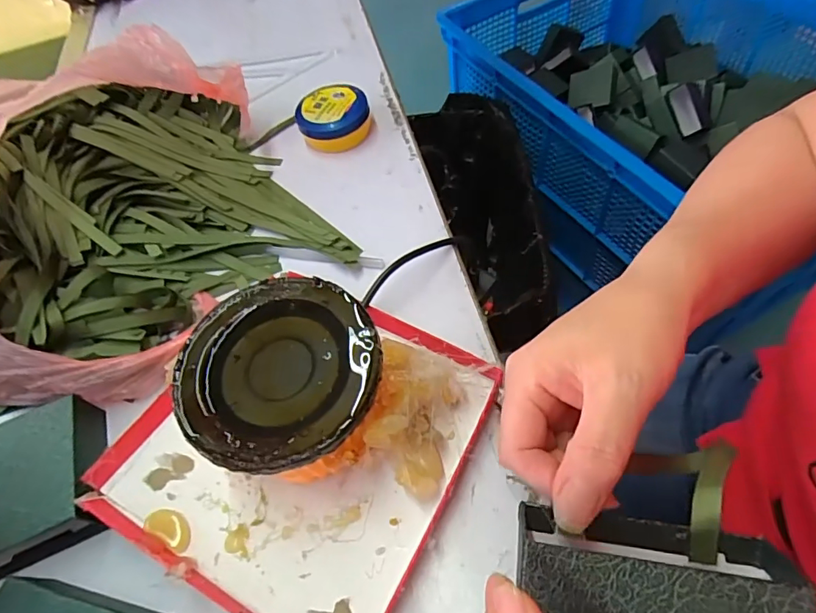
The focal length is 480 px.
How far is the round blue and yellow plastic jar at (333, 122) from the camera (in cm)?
49.3
